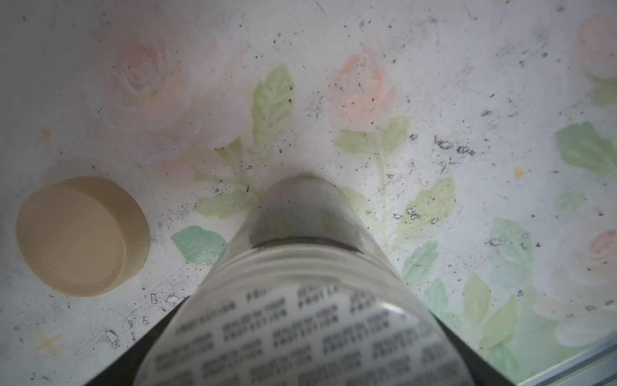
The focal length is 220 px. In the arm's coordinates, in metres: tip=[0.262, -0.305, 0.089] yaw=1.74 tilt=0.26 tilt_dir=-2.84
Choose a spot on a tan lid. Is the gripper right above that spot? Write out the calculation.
Tan lid: at (82, 225)
Going straight down, the gripper lands at: (305, 234)
Offset right in the image ≈ -0.159 m
Offset up in the image ≈ 0.012 m
Image right, in the arm's axes = (cos(yaw), sin(yaw)) = (cos(1.74), sin(1.74)) = (-0.168, 0.986)
Image up, in the arm's axes = (-sin(yaw), cos(yaw)) = (-0.986, -0.168)
Move = offset right × image right + offset up × image up = -0.159 × (-0.168, 0.986) + 0.012 × (-0.986, -0.168) = (0.015, -0.159) m
Goal = tip + move = (0.262, -0.305) + (0.015, -0.159) = (0.277, -0.464) m
Length of the move = √(0.015² + (-0.159)²) = 0.160 m
Lined up (within 0.02 m)? 0.160 ≥ 0.02, so no
